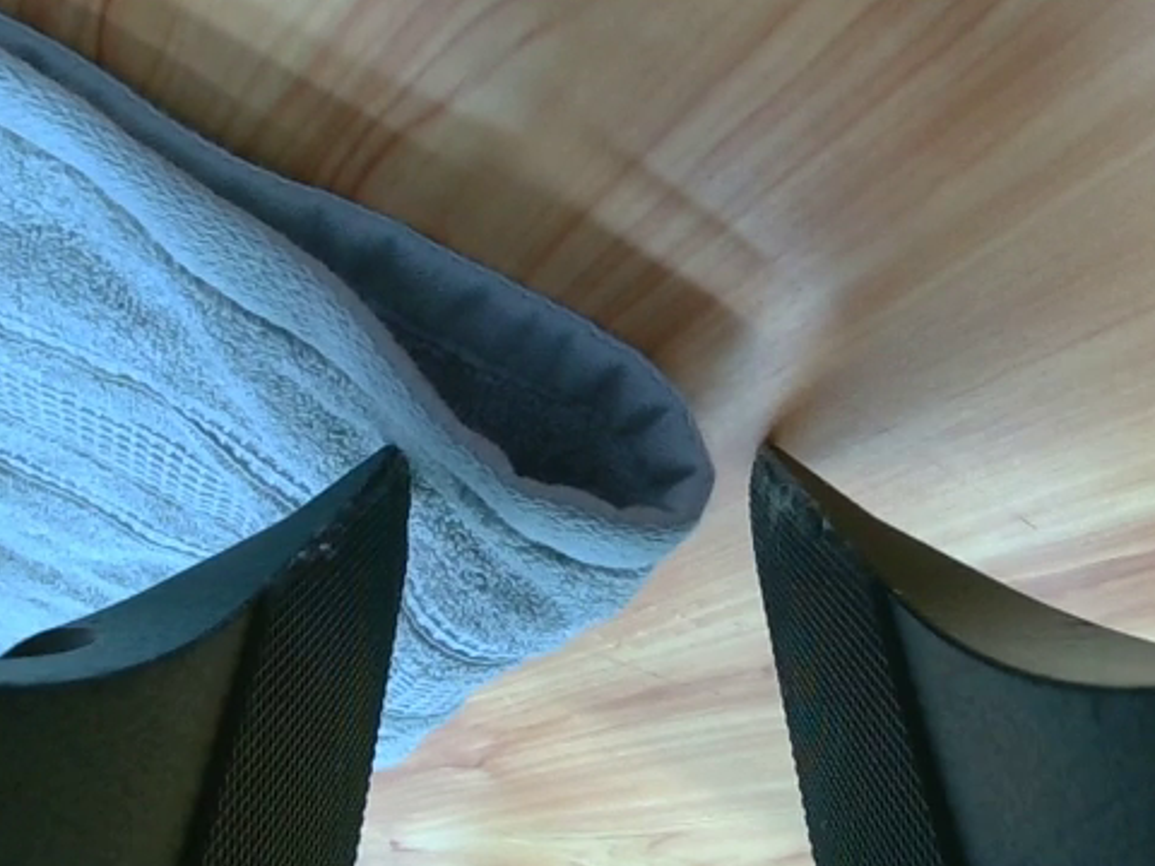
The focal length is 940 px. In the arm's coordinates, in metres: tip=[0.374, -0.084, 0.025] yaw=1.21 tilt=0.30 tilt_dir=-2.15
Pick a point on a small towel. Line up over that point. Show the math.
Small towel: at (114, 342)
Spot straight below the gripper: (581, 472)
Offset right in the picture ≈ -0.082 m
Offset up in the picture ≈ 0.008 m
Picture right, in the arm's axes = (cos(yaw), sin(yaw)) = (cos(1.21), sin(1.21)) = (0.353, 0.936)
Picture up, in the arm's axes = (-sin(yaw), cos(yaw)) = (-0.936, 0.353)
Move = offset right × picture right + offset up × picture up = -0.082 × (0.353, 0.936) + 0.008 × (-0.936, 0.353) = (-0.036, -0.074) m
Goal = tip + move = (0.374, -0.084) + (-0.036, -0.074) = (0.338, -0.158) m
Distance to move = √((-0.036)² + (-0.074)²) = 0.082 m
Lined up before moving (within 0.02 m)? 0.082 ≥ 0.02, so no
